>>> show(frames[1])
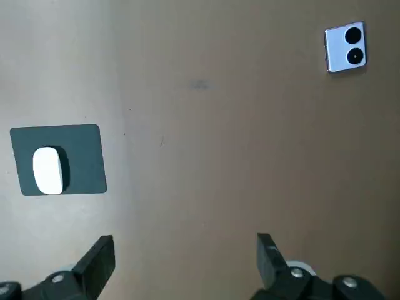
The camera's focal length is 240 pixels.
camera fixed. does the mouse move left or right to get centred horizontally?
right
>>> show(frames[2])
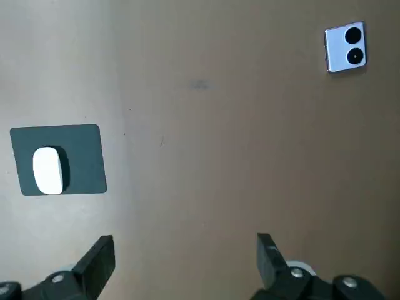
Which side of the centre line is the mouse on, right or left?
left
